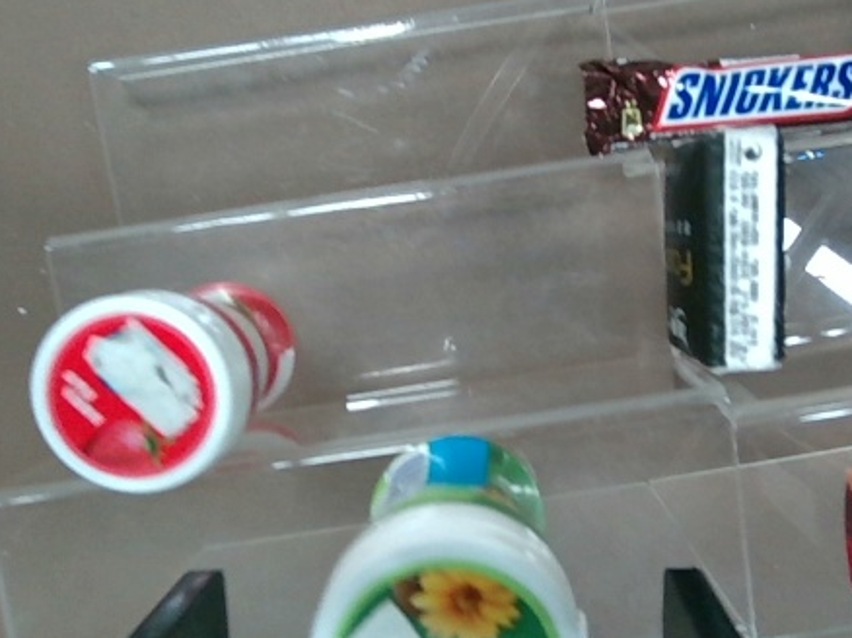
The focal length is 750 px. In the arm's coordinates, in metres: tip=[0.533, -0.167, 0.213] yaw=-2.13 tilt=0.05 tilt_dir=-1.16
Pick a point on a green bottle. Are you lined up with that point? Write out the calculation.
Green bottle: pixel (448, 633)
Going straight down, the gripper lands at: (448, 577)
Offset right in the image ≈ 0.000 m
Offset up in the image ≈ -0.006 m
Image right, in the arm's axes = (cos(yaw), sin(yaw)) = (cos(-2.13), sin(-2.13)) = (-0.531, -0.848)
Image up, in the arm's axes = (-sin(yaw), cos(yaw)) = (0.848, -0.531)
Move = offset right × image right + offset up × image up = 0.000 × (-0.531, -0.848) + (-0.006) × (0.848, -0.531) = (-0.005, 0.003) m
New position = tip + move = (0.533, -0.167) + (-0.005, 0.003) = (0.528, -0.164) m
Length of the move = √((-0.005)² + 0.003²) = 0.006 m
Lined up (within 0.02 m)? 0.006 < 0.02, so yes
